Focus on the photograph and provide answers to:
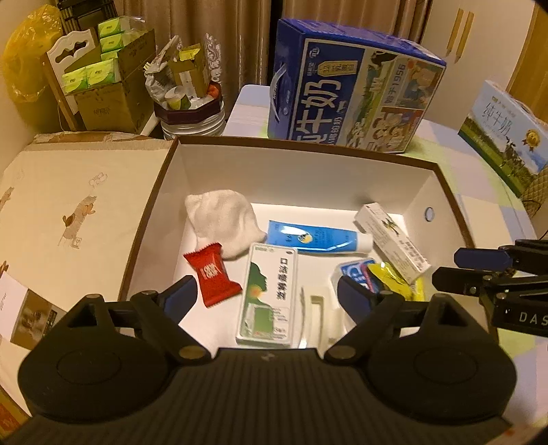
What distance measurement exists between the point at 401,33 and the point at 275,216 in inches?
52.34

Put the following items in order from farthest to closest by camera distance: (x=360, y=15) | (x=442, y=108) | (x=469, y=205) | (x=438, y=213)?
(x=360, y=15) → (x=442, y=108) → (x=469, y=205) → (x=438, y=213)

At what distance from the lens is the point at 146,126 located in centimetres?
101.1

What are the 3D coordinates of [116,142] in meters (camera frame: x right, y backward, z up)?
(-0.613, -0.871, 0.300)

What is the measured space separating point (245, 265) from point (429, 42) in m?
1.404

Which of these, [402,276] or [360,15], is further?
[360,15]

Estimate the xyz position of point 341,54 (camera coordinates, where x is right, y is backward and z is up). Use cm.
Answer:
(9.4, -27.0, 20.7)

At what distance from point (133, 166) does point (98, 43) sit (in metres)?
0.788

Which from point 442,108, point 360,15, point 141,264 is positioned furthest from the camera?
point 360,15

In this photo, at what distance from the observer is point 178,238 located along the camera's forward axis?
1.005 feet

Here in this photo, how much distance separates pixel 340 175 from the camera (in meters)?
0.315

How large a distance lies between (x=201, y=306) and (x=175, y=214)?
112mm

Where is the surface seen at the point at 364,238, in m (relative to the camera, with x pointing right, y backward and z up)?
(0.124, -0.315, -0.029)

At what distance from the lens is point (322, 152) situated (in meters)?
0.287

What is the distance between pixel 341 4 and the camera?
94.9 cm

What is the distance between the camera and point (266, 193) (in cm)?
34.9

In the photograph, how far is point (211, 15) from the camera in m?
1.099

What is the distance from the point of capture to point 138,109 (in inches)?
36.33

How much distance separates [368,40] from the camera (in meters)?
0.261

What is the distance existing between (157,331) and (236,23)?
5.095ft

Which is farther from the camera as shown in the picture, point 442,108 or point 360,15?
point 360,15

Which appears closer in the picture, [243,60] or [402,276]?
[402,276]

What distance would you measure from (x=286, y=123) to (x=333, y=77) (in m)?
0.098
